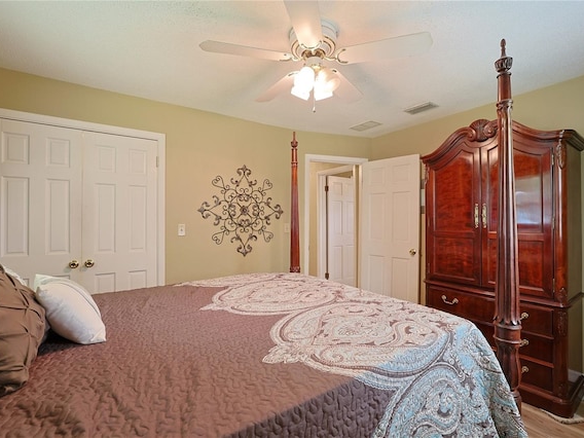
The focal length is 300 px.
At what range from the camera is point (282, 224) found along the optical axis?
3.61 metres

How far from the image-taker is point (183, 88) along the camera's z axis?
2.61 metres

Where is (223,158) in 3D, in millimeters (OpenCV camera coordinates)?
(-734, -650, 3248)

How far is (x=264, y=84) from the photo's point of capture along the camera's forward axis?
8.24 ft

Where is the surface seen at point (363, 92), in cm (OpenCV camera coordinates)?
(63, -111, 259)

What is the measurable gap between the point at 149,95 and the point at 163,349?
8.09 ft

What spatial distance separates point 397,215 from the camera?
3.50 metres

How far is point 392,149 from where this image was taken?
384cm

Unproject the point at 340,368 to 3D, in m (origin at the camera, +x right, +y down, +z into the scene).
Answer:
(0.16, 0.47, 0.94)

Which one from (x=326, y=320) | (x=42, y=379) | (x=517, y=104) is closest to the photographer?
(x=42, y=379)

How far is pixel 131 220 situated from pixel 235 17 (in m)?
1.98

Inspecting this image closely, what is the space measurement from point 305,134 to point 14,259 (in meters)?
3.05

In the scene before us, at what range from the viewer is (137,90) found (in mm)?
2676

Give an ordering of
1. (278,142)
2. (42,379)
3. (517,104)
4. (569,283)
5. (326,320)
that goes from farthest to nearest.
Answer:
(278,142)
(517,104)
(569,283)
(326,320)
(42,379)

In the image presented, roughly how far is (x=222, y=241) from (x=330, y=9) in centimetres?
235

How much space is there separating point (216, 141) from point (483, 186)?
2.57m

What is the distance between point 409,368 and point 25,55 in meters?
2.98

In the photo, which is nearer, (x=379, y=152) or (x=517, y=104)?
(x=517, y=104)

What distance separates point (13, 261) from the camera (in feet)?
7.76

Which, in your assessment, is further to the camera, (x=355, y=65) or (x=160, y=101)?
(x=160, y=101)

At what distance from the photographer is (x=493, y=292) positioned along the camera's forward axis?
7.72ft

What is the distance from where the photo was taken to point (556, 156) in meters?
2.03

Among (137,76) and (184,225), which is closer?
(137,76)
